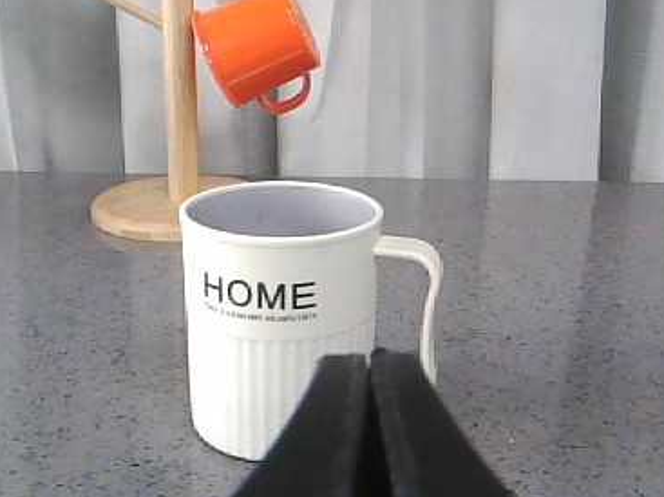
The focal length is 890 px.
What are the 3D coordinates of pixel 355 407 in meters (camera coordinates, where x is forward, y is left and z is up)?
(0.097, -0.003, -0.017)

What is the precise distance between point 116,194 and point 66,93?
167mm

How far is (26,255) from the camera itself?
57.9cm

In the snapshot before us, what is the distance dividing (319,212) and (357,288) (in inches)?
2.51

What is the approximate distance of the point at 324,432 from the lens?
0.09 metres

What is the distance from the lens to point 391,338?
0.47 m

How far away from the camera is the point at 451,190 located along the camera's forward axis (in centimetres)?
73.7

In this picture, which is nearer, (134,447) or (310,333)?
(310,333)

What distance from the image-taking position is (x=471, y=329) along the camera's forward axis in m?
0.48

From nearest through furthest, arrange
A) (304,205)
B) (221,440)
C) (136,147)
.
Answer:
(221,440) < (304,205) < (136,147)

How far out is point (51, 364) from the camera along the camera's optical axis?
1.454 feet

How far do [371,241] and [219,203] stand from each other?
79mm

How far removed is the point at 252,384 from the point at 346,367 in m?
0.25

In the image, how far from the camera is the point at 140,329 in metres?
0.48

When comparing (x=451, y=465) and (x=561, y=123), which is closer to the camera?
(x=451, y=465)

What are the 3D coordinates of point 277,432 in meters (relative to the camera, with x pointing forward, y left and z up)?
(0.356, 0.021, -0.072)

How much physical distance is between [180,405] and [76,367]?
0.212 ft

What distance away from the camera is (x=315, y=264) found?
0.33 meters

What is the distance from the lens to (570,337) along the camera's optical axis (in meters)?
0.48

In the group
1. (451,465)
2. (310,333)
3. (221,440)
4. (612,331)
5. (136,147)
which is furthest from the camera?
(136,147)

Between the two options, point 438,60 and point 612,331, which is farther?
point 438,60

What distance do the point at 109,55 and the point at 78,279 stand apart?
299 millimetres

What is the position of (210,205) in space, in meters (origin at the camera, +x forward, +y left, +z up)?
(0.387, 0.052, 0.019)
